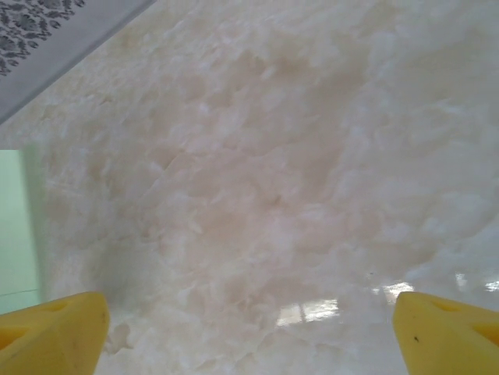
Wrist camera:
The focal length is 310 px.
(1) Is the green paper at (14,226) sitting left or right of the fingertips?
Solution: left
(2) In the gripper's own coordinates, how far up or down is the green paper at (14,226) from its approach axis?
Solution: down 37 millimeters
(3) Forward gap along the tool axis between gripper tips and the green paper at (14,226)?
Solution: approx. 103 millimeters
